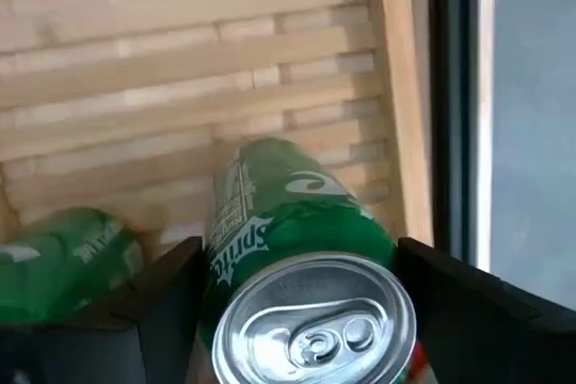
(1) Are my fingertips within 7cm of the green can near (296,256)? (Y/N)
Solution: Y
